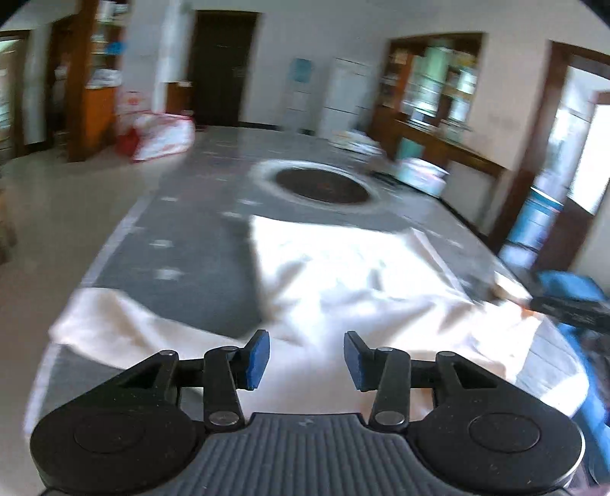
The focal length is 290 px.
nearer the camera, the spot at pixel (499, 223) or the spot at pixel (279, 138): the spot at pixel (279, 138)
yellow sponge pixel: no yellow sponge in this image
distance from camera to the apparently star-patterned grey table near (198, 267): 31 cm
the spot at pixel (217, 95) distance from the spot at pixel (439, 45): 332 cm
